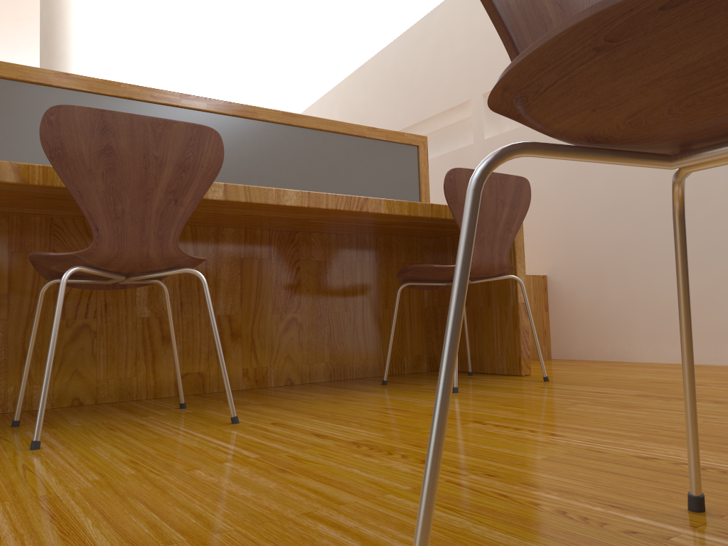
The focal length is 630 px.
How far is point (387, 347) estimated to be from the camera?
252cm

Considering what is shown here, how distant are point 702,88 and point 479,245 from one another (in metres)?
1.63

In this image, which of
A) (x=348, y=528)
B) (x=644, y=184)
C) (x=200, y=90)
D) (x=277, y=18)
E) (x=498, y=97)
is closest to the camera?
(x=498, y=97)

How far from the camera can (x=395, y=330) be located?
2547 mm

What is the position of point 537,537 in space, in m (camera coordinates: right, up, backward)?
(0.18, -0.27, -0.64)

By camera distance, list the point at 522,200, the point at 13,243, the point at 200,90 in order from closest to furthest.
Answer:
the point at 13,243 → the point at 522,200 → the point at 200,90

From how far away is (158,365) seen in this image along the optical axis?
2004mm

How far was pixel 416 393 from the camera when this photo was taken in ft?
6.19

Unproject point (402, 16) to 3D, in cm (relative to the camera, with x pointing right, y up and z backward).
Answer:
(26, 178, -437)

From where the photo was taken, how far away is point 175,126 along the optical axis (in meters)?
1.41

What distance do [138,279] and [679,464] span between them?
3.75ft

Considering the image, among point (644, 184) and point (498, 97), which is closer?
point (498, 97)

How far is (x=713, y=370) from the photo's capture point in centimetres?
226

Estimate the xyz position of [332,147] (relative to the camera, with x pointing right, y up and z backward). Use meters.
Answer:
(-0.13, 0.50, -2.50)

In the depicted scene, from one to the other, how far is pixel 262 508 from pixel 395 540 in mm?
202

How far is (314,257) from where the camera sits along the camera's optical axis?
2361 mm

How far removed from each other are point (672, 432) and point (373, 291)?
1.46 m

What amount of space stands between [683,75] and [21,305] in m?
1.86

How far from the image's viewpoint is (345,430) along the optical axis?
1296 mm

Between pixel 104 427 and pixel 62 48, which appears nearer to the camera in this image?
pixel 104 427

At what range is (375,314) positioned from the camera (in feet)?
8.20

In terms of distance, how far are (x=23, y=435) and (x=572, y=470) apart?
1.15 m
